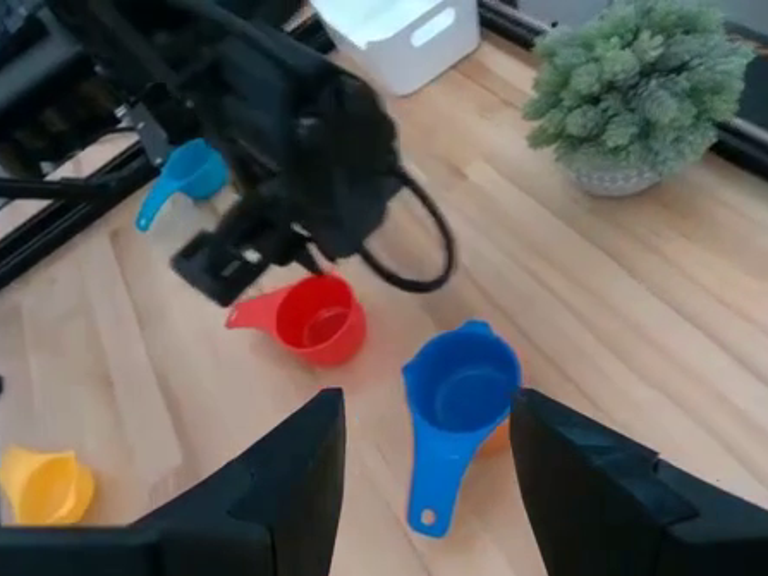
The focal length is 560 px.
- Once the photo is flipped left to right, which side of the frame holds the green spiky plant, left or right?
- left
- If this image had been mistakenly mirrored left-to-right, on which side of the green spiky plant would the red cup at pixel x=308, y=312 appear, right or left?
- right
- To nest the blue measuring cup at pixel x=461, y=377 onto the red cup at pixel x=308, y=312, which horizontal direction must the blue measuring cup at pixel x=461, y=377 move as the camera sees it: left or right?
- left
